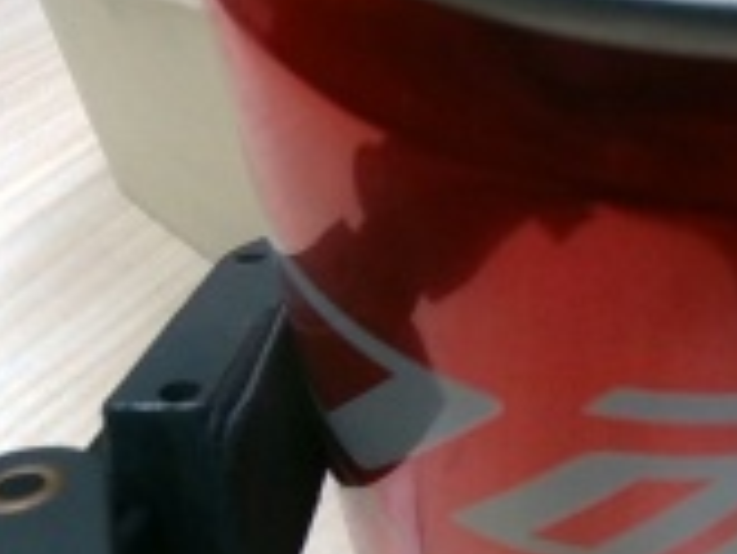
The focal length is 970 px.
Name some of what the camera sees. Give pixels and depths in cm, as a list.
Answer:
- can [649,279]: 5.0 cm

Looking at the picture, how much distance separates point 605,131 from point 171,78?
210 mm

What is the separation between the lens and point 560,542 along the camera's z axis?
7.1cm

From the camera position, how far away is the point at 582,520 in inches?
2.68

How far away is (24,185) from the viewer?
12.94 inches

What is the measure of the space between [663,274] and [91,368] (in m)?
0.25

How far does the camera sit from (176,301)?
29.4 centimetres

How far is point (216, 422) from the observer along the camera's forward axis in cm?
7.6

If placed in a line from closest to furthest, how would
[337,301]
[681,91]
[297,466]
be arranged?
1. [681,91]
2. [337,301]
3. [297,466]

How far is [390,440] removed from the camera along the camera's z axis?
0.241ft

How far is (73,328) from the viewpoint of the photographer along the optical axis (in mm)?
290

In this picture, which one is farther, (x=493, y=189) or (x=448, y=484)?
(x=448, y=484)

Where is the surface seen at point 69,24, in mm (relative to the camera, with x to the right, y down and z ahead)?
(-76, -66, 265)

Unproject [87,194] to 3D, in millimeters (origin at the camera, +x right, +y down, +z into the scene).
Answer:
(-87, -27, 324)

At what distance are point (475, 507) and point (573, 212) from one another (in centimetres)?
3.2

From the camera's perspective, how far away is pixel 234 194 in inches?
10.29

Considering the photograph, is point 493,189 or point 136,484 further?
point 136,484
